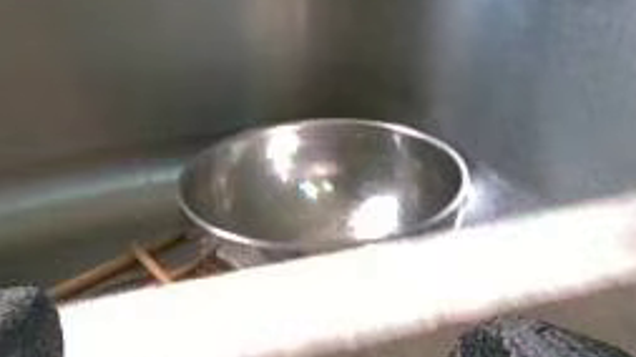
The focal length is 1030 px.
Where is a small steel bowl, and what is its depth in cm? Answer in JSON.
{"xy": [290, 189], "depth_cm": 56.2}
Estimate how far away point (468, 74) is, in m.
0.561
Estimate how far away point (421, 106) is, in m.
0.585
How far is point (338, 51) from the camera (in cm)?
60.3
